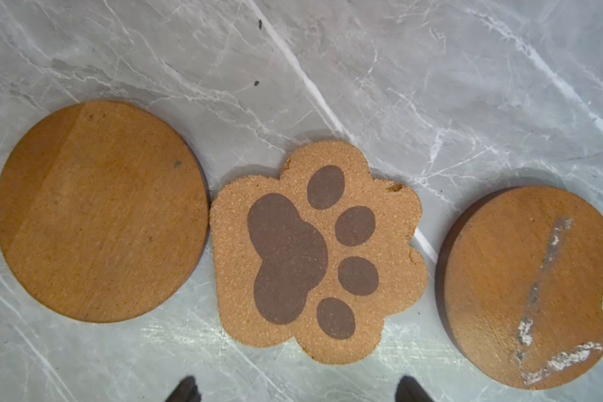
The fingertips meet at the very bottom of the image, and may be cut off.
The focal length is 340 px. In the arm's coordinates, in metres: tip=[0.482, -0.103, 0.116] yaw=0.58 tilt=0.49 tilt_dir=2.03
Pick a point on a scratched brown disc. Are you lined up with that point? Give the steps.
Scratched brown disc: at (534, 265)
Spot straight below the gripper: (285, 307)
Offset right in the image ≈ 0.142 m
Offset up in the image ≈ 0.020 m
Image right, in the arm's axes = (cos(yaw), sin(yaw)) = (cos(0.58), sin(0.58)) = (0.836, 0.548)
Image up, in the arm's axes = (-sin(yaw), cos(yaw)) = (-0.548, 0.836)
Move = offset right × image right + offset up × image up = 0.142 × (0.836, 0.548) + 0.020 × (-0.548, 0.836) = (0.108, 0.095) m
Goal = tip + move = (0.482, -0.103) + (0.108, 0.095) = (0.590, -0.008) m
Length of the move = √(0.108² + 0.095²) = 0.144 m
Lined up (within 0.02 m)? 0.144 ≥ 0.02, so no
